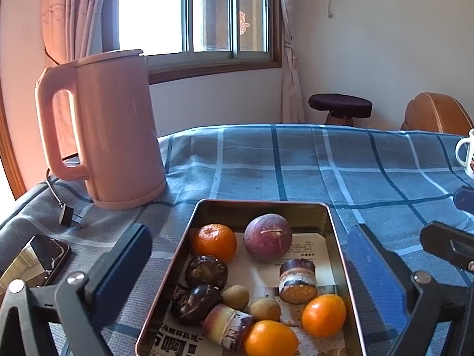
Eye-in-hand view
Does a push to the right in the image carry the pink kettle toward or away from the purple round fruit at [267, 234]?
1. away from
2. toward
2. toward
Between saying the pink kettle is on the photo's right and saying it is on the photo's left, which is the mistake, the second or the first?
1. the second
2. the first
2. the first
